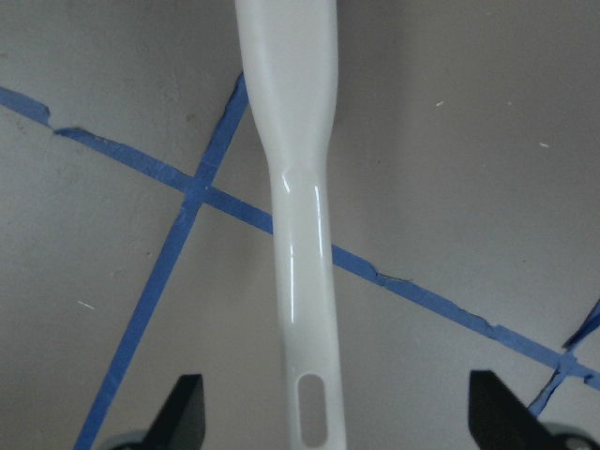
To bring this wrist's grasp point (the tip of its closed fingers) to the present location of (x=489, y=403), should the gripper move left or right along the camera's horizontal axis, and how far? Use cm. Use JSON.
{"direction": "right", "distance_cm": 4.4}

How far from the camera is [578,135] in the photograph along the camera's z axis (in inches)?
8.87

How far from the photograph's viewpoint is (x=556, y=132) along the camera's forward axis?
8.85 inches

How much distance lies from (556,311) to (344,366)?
0.412ft

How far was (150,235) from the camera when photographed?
0.238 metres

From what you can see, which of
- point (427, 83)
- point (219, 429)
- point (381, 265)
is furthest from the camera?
point (219, 429)

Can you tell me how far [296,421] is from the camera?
0.264m

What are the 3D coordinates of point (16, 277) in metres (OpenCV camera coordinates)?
(-0.163, 0.032, 0.243)

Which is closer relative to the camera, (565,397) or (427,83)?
(427,83)

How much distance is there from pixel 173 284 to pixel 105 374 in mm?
73

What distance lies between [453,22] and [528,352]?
18.9 centimetres

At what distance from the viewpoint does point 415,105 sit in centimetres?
22.2

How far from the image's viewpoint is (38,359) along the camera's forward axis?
255mm

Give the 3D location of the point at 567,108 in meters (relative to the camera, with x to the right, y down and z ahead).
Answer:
(0.135, -0.059, 0.222)

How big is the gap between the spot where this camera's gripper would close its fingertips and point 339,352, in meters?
0.095

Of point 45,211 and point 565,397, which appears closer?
point 45,211

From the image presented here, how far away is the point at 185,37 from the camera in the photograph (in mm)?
214

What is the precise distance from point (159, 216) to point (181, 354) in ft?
0.275

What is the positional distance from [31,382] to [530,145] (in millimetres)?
315

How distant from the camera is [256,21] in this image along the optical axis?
16.6 centimetres

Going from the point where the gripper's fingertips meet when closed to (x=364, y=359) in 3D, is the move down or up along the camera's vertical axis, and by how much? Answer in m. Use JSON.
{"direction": "down", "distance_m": 0.021}

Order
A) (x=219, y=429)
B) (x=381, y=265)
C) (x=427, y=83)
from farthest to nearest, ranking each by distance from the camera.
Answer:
(x=219, y=429) → (x=381, y=265) → (x=427, y=83)

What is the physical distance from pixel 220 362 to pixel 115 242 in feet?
0.300

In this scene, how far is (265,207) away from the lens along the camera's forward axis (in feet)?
0.768

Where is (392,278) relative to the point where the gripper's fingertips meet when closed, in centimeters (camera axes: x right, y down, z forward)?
(3.8, -2.8, 8.4)

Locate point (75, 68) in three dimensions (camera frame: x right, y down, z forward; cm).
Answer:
(-11.6, -7.7, 21.8)
